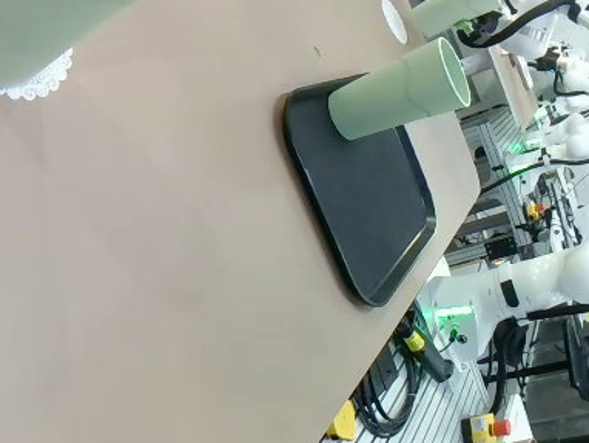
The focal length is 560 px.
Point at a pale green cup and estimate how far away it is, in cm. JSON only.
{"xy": [423, 85], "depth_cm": 58.2}
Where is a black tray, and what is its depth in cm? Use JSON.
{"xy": [367, 189], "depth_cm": 70.7}
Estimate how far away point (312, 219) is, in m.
0.58
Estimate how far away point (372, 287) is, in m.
0.65
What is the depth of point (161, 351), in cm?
37.4
